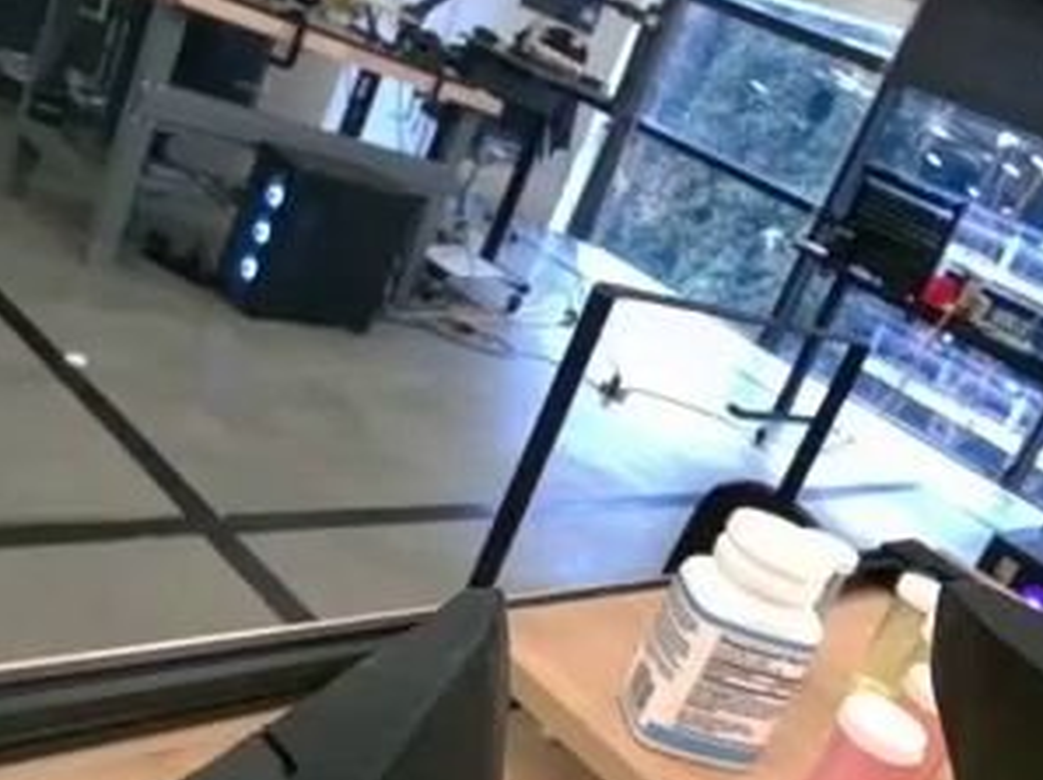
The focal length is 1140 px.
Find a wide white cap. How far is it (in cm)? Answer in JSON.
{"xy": [880, 725], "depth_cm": 33.5}
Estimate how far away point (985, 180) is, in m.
4.43
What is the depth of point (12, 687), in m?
0.33
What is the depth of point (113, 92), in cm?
328.1
